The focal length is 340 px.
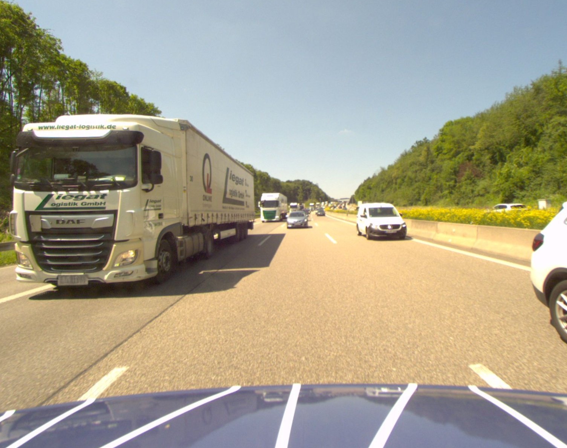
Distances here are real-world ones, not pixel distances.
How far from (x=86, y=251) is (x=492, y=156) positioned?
87446 mm

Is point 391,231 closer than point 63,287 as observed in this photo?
No

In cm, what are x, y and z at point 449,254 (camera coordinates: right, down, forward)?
(558, 101, 1135)

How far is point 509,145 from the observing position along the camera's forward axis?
7402 cm

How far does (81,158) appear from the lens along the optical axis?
22.0ft

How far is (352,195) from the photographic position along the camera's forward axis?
4526 centimetres

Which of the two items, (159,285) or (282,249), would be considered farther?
(282,249)

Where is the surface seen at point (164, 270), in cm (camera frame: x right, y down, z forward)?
(-260, 101, 766)

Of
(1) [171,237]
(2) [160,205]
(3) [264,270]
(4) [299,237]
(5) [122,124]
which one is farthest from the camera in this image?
(4) [299,237]

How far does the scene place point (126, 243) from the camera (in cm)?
648

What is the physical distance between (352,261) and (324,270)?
172cm

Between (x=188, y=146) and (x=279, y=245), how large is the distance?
787cm

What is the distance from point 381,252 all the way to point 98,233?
358 inches

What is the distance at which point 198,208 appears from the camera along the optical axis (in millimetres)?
10257

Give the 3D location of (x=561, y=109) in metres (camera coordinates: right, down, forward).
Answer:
(41.66, -17.17, 49.21)

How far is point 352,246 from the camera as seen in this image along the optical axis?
1444 centimetres

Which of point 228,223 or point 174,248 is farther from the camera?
point 228,223

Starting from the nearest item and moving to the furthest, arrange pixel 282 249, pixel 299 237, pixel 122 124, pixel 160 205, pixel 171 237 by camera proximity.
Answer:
pixel 122 124 < pixel 160 205 < pixel 171 237 < pixel 282 249 < pixel 299 237

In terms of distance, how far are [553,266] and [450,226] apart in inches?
419

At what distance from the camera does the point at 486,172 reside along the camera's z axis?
7035 centimetres

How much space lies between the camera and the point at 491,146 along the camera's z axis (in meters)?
75.8

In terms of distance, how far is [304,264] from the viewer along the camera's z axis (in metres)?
10.3

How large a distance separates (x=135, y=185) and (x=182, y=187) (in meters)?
1.85
